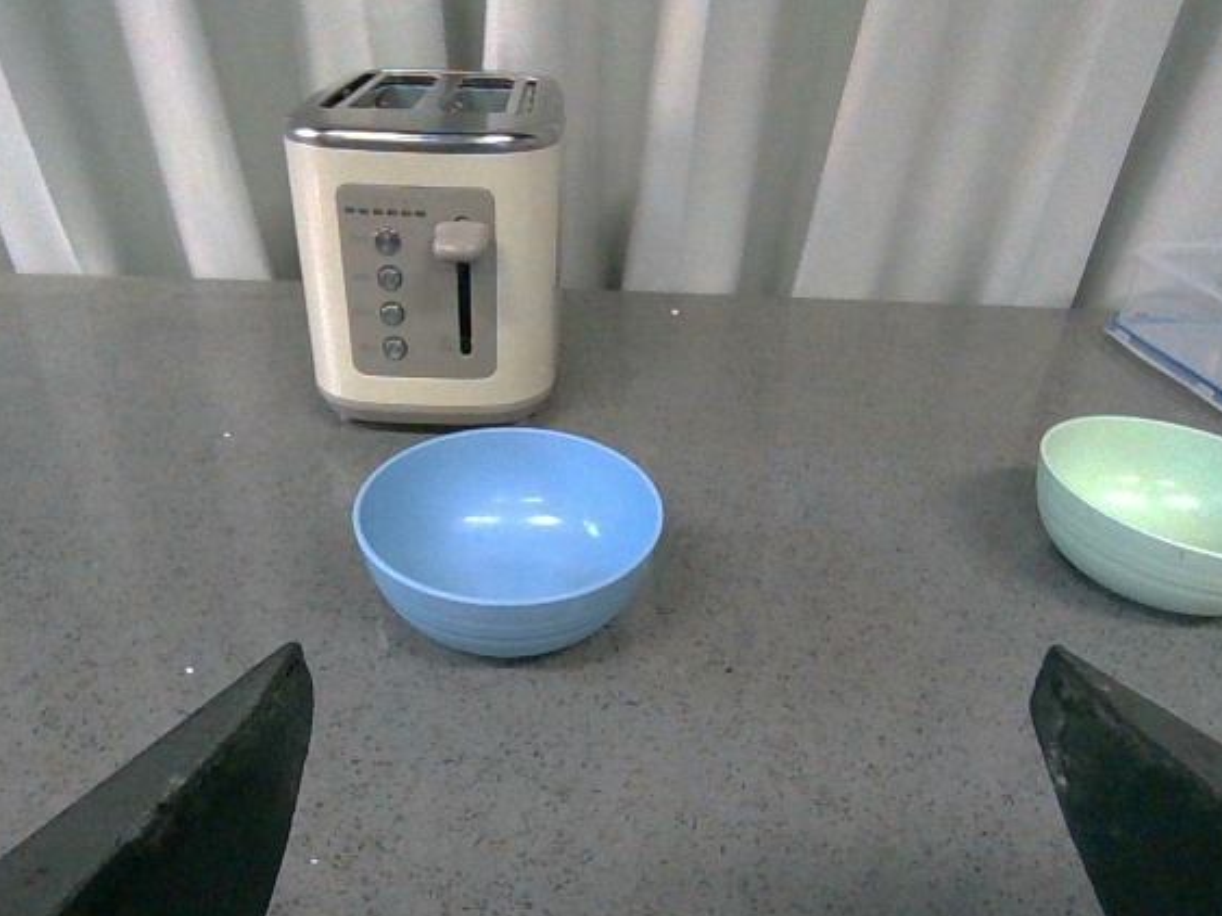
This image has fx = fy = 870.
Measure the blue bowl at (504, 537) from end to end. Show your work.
Physical size ≈ 12.6 cm
Opposite edges: (359, 542), (654, 542)
Size in the image = 654 − 359 = 295 px
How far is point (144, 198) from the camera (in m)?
0.75
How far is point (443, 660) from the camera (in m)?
0.38
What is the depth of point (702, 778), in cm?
32.5
